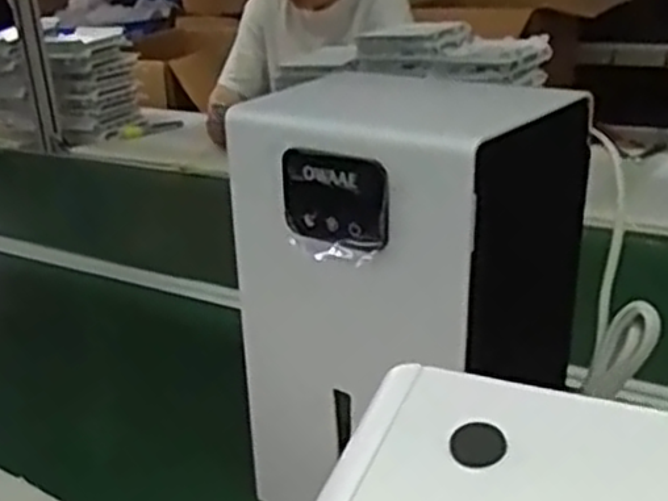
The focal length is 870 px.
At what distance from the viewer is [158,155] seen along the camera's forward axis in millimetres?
1914

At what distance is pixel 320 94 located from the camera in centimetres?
63.6

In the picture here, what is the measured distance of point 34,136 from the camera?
6.502 ft

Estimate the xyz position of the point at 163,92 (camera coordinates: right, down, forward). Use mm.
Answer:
(-430, -381, 2174)

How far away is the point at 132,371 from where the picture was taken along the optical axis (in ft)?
3.864

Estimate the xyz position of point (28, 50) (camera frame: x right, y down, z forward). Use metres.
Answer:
(-0.663, -0.425, 1.874)

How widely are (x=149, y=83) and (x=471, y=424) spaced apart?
2054 mm

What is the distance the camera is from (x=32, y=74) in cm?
189.3

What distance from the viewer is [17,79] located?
1.946 metres

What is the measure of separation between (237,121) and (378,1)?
1.474 metres

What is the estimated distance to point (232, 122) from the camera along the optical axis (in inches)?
25.15

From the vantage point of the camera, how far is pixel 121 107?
201.8 centimetres

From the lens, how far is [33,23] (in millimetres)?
1836

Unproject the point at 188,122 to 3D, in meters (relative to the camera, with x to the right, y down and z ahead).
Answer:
(-0.347, -0.290, 2.046)
